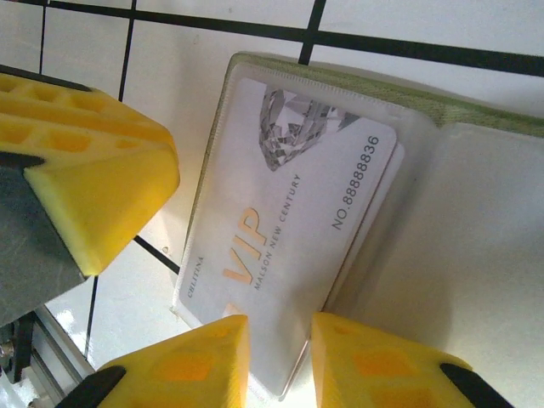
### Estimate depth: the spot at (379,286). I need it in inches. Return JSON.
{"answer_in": 3.5}

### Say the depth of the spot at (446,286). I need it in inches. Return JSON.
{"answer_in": 3.2}

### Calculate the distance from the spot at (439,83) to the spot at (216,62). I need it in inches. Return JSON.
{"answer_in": 3.1}

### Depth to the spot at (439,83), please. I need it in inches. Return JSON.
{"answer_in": 3.2}

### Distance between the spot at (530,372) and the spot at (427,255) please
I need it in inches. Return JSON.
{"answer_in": 1.3}

